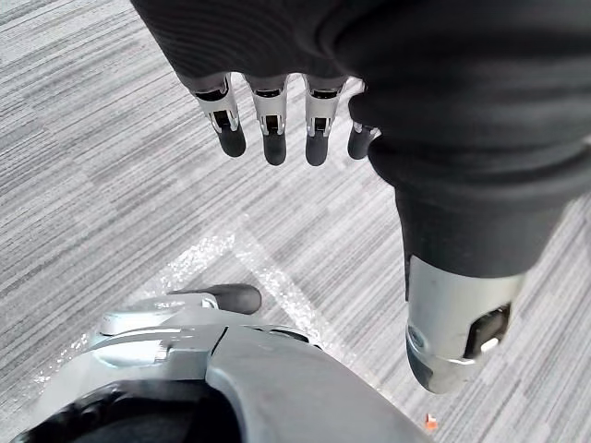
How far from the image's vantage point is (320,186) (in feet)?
2.044

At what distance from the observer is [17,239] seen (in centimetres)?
46.4

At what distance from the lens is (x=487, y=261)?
6.5 cm

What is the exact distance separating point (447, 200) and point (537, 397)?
1.007 m

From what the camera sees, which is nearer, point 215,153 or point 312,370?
point 312,370

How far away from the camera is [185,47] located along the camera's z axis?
0.082m

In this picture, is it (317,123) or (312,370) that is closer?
(312,370)

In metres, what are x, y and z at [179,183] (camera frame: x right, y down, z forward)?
(-0.240, -0.091, 0.541)

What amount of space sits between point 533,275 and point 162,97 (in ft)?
3.372

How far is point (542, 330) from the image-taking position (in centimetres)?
77.0

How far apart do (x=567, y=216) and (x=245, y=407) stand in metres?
1.121

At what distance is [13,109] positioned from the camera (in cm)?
48.4

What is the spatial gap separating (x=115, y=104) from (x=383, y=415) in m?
0.648

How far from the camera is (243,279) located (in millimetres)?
552

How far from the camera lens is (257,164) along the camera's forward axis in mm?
587

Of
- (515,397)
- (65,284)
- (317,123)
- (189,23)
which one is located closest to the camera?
(189,23)

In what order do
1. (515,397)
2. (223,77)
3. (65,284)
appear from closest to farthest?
(223,77)
(65,284)
(515,397)

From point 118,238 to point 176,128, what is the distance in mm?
236

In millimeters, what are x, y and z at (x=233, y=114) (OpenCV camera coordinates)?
(-37, -61, 147)

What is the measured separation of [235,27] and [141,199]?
0.534 m

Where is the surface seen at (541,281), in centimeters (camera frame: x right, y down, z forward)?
(67.4, 14.7, 79.0)

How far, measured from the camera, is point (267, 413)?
0.339 ft

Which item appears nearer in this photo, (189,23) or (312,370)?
(189,23)
